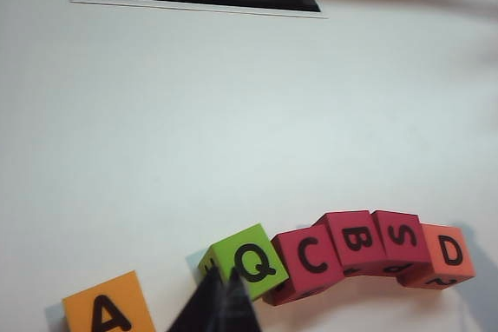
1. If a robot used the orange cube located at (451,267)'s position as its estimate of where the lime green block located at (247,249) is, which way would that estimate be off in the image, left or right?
right
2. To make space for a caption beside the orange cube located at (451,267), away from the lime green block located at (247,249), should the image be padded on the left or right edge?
right
